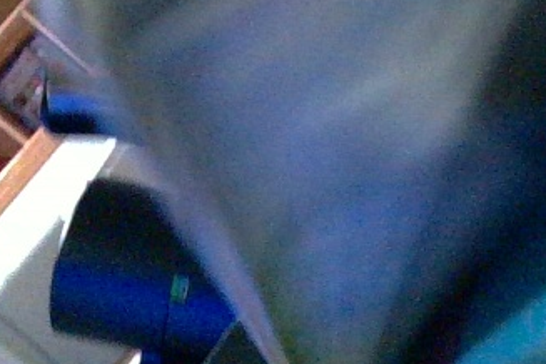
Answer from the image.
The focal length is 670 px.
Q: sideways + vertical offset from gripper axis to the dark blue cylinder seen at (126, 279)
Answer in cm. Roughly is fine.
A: It's 6 cm to the left and 7 cm down.
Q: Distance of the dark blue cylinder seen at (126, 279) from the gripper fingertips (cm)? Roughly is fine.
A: 12 cm from the fingertips.
